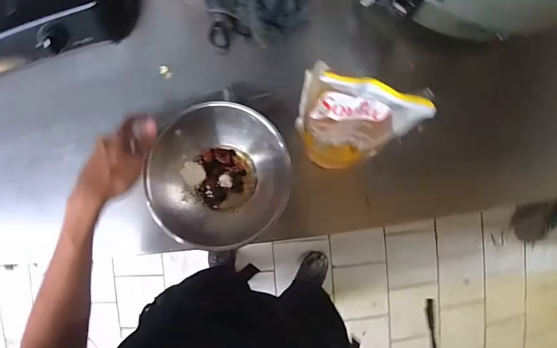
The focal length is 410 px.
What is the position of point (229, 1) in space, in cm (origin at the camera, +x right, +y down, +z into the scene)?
(-7.7, -27.1, 59.5)

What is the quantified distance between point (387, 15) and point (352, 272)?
3.088 ft

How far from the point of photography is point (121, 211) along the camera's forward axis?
1353mm

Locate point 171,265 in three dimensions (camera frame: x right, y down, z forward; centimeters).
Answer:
(-37.6, 32.0, 136.7)

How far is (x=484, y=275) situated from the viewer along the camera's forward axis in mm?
1334

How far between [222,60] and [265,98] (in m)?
0.10

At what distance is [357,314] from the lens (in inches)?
53.01

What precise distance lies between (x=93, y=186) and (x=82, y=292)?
4.68 inches

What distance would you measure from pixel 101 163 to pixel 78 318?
0.18 meters

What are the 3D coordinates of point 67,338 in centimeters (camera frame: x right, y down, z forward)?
(-23.6, 18.2, 38.0)

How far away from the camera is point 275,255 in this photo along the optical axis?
136.0cm

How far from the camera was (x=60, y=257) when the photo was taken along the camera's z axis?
0.38 meters

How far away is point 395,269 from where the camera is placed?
1.36 m

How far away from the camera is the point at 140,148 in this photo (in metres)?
0.48

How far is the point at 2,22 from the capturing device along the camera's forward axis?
531 millimetres

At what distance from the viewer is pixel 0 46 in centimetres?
54.7
